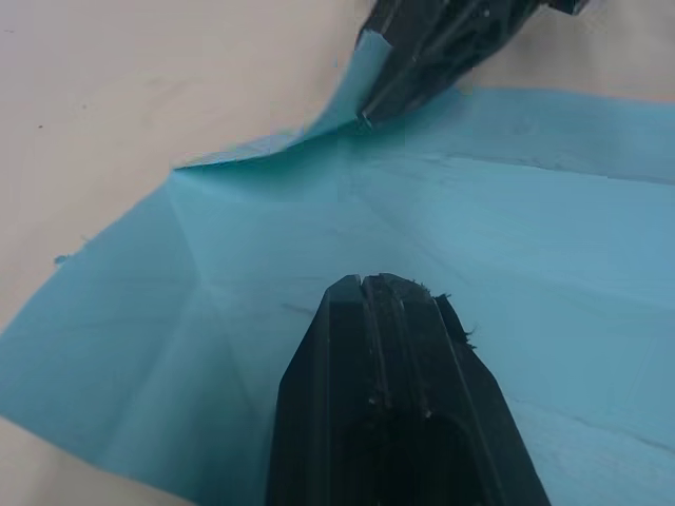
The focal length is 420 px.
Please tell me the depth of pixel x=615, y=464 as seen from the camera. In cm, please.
It's roughly 7.6 cm from the lens.
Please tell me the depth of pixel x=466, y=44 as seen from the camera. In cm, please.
It's roughly 10.6 cm from the lens.
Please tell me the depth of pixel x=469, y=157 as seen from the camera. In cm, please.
It's roughly 12.0 cm from the lens.
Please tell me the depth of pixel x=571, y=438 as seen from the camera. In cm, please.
It's roughly 7.8 cm from the lens.
